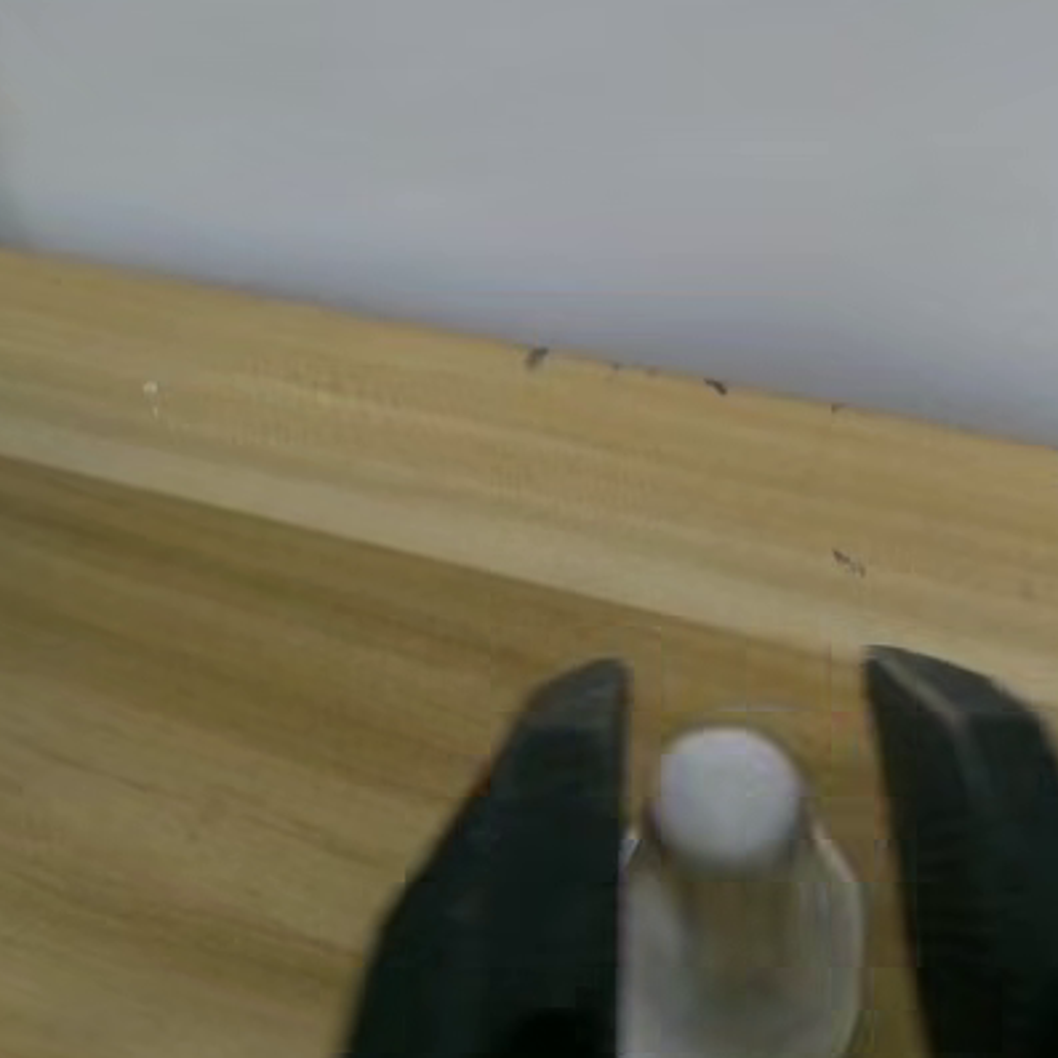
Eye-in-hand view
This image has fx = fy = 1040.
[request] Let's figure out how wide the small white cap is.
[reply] 0.5in
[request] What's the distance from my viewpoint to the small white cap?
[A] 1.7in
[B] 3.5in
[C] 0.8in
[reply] [B]
